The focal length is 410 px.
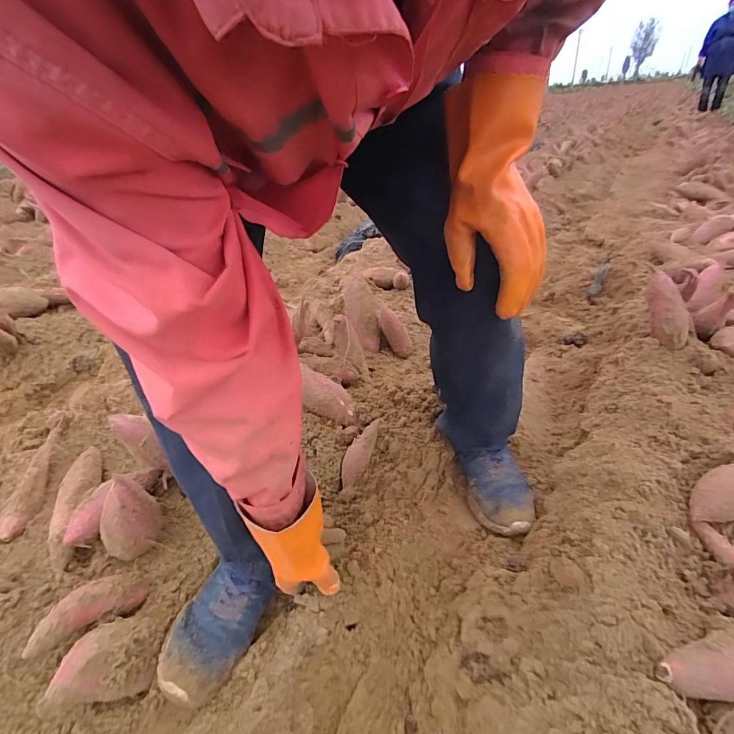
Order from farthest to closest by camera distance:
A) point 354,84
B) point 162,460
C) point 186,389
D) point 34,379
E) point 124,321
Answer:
point 34,379
point 162,460
point 186,389
point 124,321
point 354,84

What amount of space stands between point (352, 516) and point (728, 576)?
1.560ft

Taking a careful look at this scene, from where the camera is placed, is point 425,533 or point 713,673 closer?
point 713,673

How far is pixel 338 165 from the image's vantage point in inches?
12.13

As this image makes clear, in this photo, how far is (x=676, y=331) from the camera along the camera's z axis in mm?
757

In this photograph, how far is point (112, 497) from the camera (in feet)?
1.85

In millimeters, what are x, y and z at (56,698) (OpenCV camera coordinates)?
(-337, 359, 444)

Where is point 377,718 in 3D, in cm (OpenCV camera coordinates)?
(1.1, 38.0, 44.1)

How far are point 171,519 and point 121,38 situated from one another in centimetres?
68.1

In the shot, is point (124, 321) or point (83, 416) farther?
point (83, 416)

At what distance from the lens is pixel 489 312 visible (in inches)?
19.61

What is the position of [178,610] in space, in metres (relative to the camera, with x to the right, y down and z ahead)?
(-0.258, 0.334, 0.561)

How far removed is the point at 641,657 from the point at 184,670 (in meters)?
0.48

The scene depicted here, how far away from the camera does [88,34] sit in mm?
145

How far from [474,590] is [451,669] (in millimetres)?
87

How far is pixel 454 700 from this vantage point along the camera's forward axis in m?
0.41

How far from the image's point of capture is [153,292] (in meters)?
0.23

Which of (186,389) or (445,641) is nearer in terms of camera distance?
(186,389)

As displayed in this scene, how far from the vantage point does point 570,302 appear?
1241mm

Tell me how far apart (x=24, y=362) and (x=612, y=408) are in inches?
58.49

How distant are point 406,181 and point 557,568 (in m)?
0.51

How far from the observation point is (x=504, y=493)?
64.2 cm

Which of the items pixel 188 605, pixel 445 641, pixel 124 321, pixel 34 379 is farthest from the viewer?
pixel 34 379
